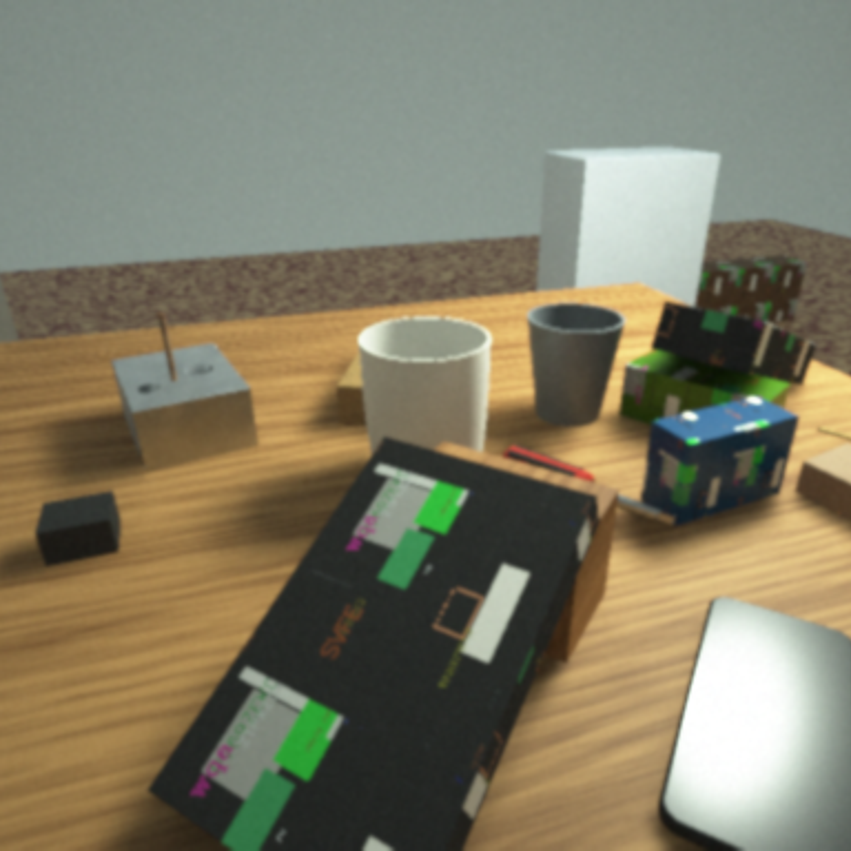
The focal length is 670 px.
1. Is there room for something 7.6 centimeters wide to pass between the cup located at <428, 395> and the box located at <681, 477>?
Yep.
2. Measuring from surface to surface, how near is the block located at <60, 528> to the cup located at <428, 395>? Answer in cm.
17.9 centimeters.
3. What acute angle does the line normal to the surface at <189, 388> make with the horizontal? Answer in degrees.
88 degrees.
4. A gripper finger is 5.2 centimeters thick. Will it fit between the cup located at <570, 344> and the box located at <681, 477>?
Yep.
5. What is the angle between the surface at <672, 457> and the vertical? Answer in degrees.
0 degrees.
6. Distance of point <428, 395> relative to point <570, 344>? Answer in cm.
15.8 centimeters.
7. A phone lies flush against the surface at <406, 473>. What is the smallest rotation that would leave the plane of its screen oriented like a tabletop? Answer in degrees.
25 degrees.
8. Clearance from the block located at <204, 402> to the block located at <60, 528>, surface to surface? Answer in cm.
6.7 centimeters.
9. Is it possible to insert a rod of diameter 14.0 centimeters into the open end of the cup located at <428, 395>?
Nope.
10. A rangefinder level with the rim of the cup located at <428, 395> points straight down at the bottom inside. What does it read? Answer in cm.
10.6 centimeters.
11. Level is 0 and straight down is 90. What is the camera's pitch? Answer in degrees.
27 degrees.
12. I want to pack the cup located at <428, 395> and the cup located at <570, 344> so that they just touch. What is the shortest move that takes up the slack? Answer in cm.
7.4 centimeters.
